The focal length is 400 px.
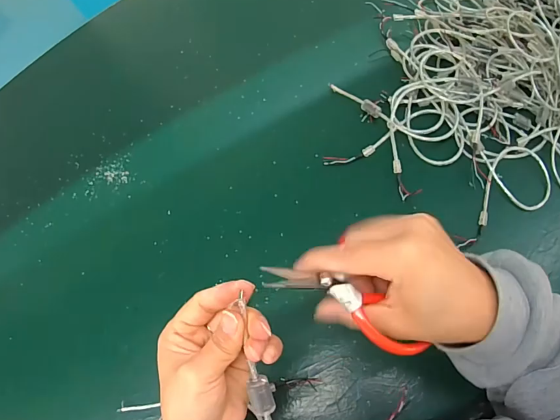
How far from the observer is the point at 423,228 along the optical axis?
0.748 feet

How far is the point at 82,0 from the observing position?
160.5cm

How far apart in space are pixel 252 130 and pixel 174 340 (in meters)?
0.358

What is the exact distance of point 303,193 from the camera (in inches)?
19.33

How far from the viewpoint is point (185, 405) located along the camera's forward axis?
0.719 ft

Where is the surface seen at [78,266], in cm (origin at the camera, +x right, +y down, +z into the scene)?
(-28.0, 7.7, 50.4)

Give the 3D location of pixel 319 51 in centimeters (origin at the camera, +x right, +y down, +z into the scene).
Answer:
(7.3, -24.2, 58.5)

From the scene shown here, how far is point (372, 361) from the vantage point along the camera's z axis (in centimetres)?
39.4

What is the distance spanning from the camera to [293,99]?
1.821 ft

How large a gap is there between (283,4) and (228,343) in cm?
60.7

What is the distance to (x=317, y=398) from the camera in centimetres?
38.7

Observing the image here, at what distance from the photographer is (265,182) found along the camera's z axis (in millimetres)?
507

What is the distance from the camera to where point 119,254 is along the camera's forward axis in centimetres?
49.9

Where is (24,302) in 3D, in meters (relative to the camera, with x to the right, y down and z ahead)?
(-0.375, 0.135, 0.493)

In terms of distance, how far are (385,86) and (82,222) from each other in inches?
18.92
